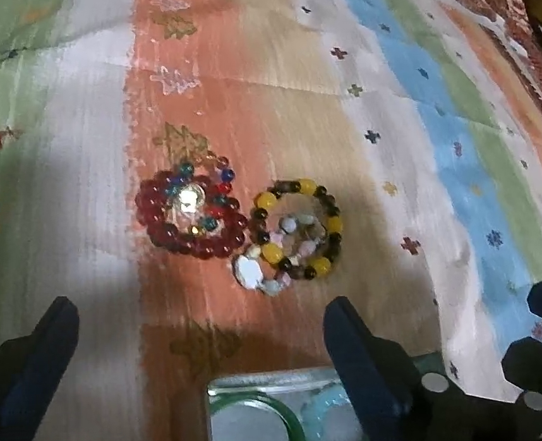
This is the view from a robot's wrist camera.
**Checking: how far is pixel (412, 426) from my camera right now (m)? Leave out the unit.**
0.070

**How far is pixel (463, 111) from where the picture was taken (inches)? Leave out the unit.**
19.2

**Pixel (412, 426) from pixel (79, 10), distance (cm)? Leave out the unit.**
40.8

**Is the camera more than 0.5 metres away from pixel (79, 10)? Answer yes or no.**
No.

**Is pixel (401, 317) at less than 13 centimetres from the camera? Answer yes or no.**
No.

